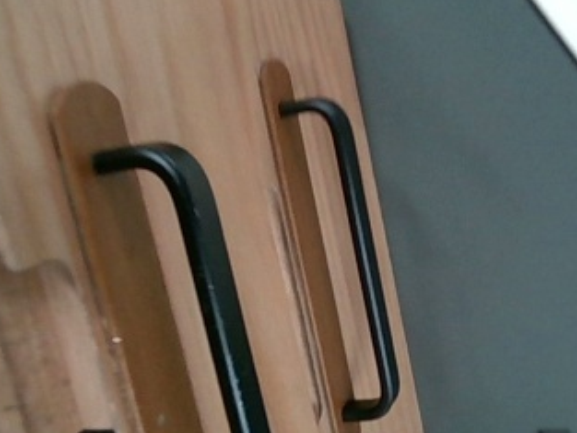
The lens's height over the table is 44.6 cm.
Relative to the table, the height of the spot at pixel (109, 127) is 26.6 cm.
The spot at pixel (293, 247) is 14.7 cm above the table.
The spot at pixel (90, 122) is 27.4 cm above the table.
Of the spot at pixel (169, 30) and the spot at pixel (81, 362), the spot at pixel (81, 362) is higher.
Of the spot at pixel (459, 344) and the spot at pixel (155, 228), the spot at pixel (155, 228) is higher.
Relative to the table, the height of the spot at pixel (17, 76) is 29.4 cm.
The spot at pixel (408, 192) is 0.0 cm above the table.
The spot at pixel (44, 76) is 28.4 cm above the table.
